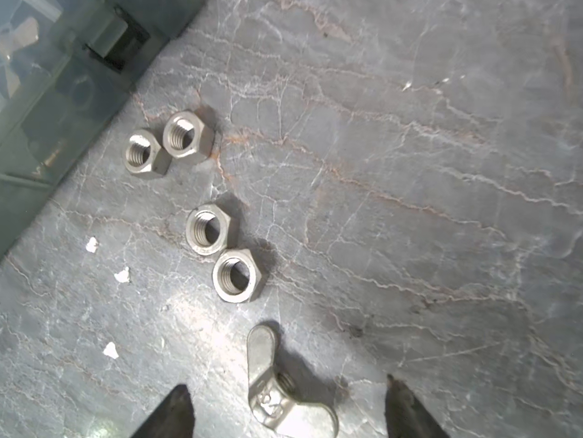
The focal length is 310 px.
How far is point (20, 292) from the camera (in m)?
0.206
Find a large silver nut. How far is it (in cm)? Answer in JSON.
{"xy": [188, 137], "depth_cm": 17.5}
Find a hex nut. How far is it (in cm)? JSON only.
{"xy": [148, 160], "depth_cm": 16.8}
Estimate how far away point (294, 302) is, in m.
0.152
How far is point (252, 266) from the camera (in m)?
0.146
